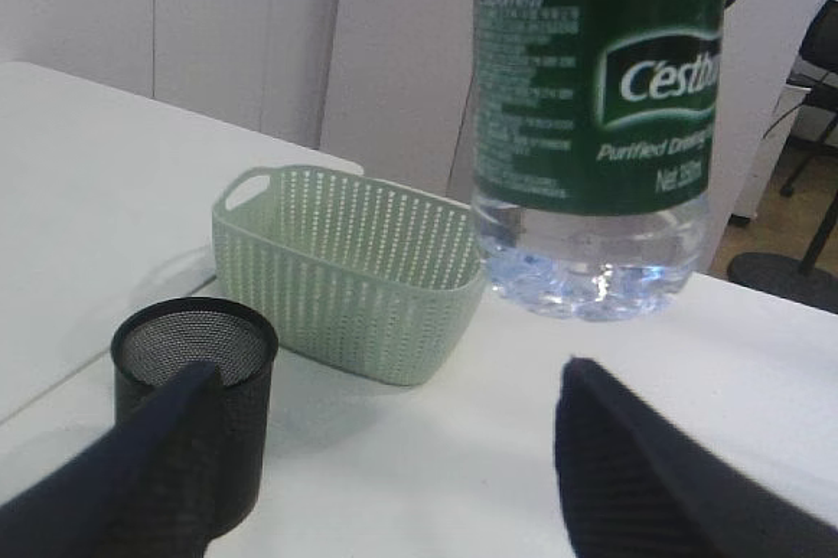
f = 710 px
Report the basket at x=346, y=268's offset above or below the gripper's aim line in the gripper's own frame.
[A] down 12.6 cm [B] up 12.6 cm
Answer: A
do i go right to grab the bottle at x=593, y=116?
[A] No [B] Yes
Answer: B
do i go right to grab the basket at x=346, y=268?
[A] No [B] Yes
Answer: A
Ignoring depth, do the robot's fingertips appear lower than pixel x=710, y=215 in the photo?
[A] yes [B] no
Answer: A
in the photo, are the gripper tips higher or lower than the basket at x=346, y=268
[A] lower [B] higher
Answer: A
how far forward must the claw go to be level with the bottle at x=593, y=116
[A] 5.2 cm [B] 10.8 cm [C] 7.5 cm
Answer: A
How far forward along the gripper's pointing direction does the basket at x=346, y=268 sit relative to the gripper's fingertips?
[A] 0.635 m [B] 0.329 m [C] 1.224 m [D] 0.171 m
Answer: B
